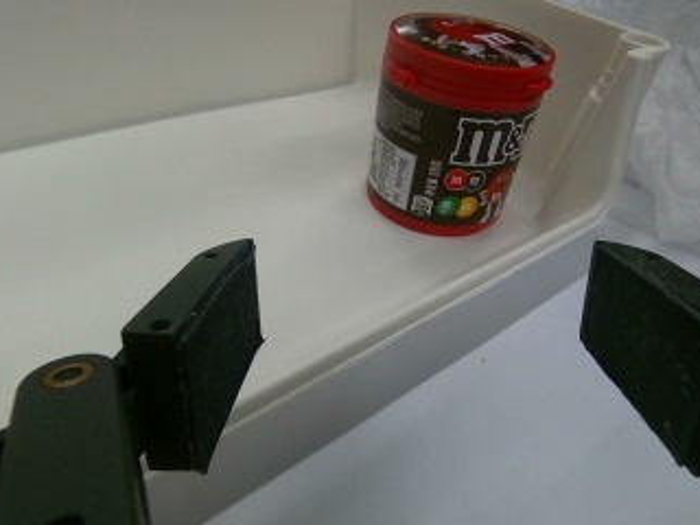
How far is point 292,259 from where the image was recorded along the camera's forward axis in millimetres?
190

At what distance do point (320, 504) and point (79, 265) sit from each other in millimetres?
120

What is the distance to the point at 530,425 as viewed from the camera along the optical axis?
5.79 inches

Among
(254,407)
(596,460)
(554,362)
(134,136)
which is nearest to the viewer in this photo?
(254,407)

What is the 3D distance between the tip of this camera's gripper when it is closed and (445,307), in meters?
0.035

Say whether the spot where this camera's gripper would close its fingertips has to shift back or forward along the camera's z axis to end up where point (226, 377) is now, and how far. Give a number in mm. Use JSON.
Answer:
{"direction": "back", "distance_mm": 32}

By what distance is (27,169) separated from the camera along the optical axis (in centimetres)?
21.5

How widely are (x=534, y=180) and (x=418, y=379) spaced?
0.133m

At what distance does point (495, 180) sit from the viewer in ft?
0.639

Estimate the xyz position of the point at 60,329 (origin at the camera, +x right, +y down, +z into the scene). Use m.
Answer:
(-0.092, 0.021, 0.154)

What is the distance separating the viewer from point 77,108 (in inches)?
9.25

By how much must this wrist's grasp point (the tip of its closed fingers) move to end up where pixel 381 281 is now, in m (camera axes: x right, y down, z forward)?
(-0.003, 0.000, 0.073)

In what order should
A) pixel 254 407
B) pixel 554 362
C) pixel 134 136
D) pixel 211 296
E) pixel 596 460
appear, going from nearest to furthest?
1. pixel 211 296
2. pixel 254 407
3. pixel 596 460
4. pixel 554 362
5. pixel 134 136

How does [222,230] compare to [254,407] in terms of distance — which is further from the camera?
[222,230]

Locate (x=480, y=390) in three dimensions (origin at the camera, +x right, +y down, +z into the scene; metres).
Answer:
(0.043, 0.043, 0.156)

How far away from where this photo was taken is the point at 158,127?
253mm

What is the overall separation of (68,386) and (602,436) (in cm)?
14.8

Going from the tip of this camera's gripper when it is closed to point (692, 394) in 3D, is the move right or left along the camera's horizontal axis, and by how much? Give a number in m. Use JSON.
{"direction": "right", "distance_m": 0.036}

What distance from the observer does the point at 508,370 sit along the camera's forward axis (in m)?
0.162

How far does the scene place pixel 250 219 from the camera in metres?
0.205

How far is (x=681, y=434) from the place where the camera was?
7.1cm

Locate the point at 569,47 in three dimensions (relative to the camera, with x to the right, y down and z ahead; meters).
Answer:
(0.099, -0.097, 0.208)

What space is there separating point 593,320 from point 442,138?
0.107 meters

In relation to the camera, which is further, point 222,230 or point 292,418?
point 222,230

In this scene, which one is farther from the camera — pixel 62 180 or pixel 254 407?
pixel 62 180

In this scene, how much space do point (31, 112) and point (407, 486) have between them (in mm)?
230

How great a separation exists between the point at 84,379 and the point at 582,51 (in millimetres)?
224
